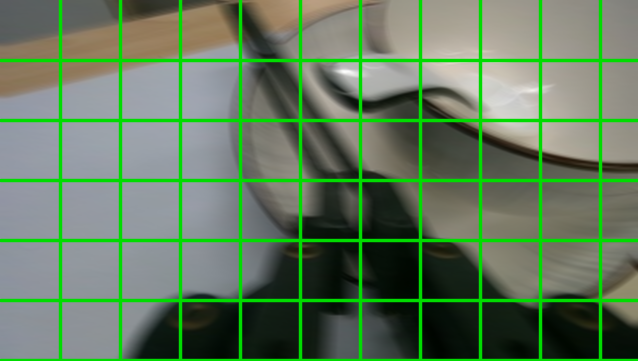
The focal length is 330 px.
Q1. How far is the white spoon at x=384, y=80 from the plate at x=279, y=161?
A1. 8.2 cm

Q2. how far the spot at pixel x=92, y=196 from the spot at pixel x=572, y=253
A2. 20.9 cm

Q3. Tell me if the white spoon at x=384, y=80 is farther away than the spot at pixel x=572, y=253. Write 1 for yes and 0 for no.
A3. 0

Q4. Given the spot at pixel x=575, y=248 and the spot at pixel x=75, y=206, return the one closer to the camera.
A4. the spot at pixel x=575, y=248

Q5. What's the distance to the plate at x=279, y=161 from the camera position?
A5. 14.8 cm

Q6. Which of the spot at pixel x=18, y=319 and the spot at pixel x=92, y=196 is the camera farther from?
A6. the spot at pixel x=92, y=196

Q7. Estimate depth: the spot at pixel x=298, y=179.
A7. 14.9 cm

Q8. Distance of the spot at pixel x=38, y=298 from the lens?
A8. 12.9 cm

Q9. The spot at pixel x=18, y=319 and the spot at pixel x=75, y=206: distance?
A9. 4.9 cm

